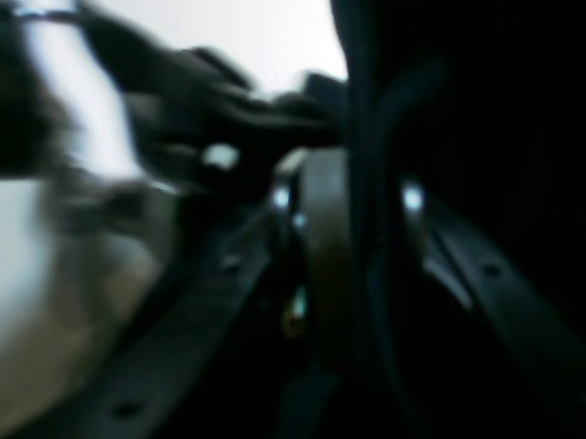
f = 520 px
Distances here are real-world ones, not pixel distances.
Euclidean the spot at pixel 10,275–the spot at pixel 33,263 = 0.011 meters
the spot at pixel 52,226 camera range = 0.260 meters
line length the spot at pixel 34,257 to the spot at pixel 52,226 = 0.016 meters
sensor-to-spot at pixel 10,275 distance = 0.255 meters
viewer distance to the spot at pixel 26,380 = 0.233 meters
